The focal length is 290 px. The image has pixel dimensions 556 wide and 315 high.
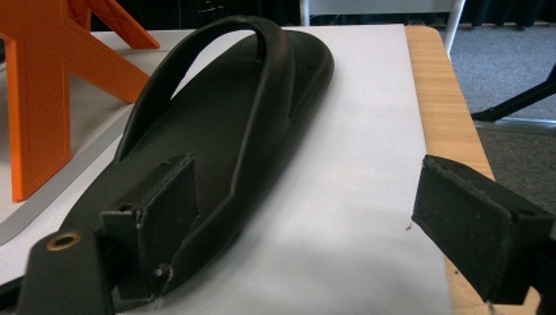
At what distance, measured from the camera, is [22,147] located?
16.6cm

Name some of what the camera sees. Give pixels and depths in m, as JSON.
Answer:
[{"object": "sandal", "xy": [197, 131], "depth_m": 0.187}]

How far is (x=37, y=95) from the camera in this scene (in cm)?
17.1

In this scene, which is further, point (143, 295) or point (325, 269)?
point (325, 269)

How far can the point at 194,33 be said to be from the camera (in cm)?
20.6

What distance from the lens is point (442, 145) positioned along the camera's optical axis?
212mm

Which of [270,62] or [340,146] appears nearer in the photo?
[270,62]

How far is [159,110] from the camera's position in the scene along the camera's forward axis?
194 mm

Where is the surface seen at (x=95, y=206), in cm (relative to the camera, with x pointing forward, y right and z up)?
(13.6, -8.8, -2.4)

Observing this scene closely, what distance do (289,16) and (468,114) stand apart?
181.4cm

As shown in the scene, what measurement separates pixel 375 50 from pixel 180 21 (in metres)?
1.577

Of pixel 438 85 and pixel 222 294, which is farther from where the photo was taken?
pixel 438 85

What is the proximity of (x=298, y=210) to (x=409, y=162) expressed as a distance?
7.9cm

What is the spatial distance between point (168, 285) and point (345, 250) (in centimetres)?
8.2

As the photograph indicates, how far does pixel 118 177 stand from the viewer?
0.158 meters

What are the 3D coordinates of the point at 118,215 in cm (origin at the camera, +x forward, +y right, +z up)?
(6.4, -3.6, -1.3)

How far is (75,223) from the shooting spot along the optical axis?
12.6 cm

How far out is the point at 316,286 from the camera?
0.128 m
